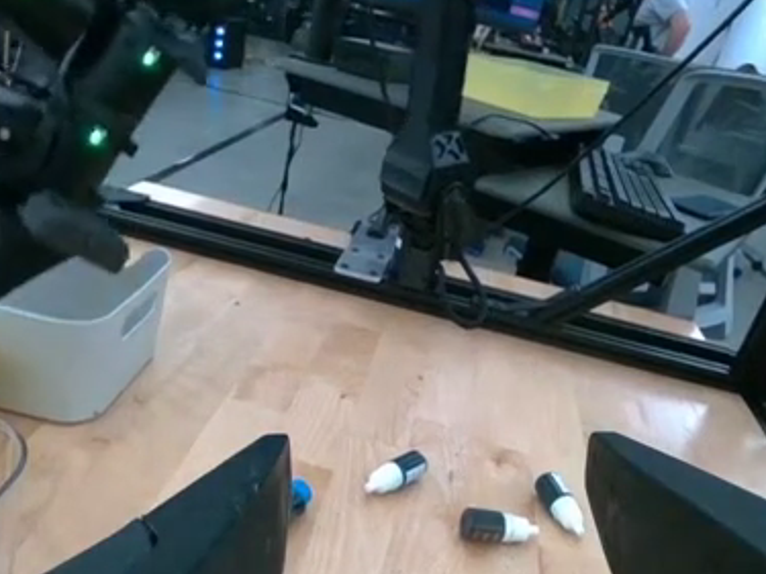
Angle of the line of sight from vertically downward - 66°
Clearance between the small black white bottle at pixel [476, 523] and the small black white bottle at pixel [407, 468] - 4.4 cm
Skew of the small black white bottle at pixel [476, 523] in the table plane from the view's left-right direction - 6°
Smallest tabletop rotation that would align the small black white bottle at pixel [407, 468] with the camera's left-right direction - 41°
